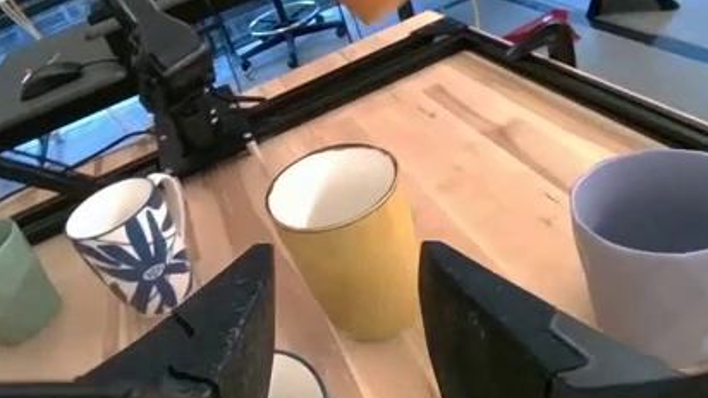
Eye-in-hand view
Input: If the handle near (167, 180) started tipping sideways toward the yellow-sided mug near (334, 230), which side of the handle near (167, 180), left or right as the camera sees it, would need a brace?
Output: Right.
Input: If you set aside whichever of the yellow-sided mug near (334, 230) and the handle near (167, 180) is farther from the camera, is the yellow-sided mug near (334, 230) what remains?
Output: Yes.
Input: To make the centring error on the handle near (167, 180) worse, should the camera be rotated right or left?
Output: Right.
Input: A rope from the camera is just long enough to reach the yellow-sided mug near (334, 230). Would it reach the handle near (167, 180) too?
Output: No.
